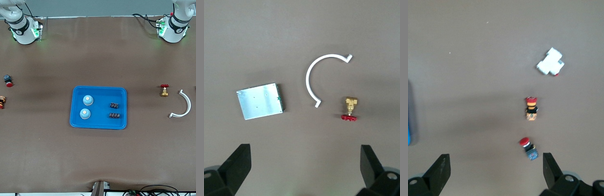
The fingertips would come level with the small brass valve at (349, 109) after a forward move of 43 cm.
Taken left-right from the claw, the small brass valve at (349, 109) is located 11 cm right.
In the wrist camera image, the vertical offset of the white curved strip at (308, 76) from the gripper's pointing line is 5 cm up.
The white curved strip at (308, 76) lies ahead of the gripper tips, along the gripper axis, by 43 cm.
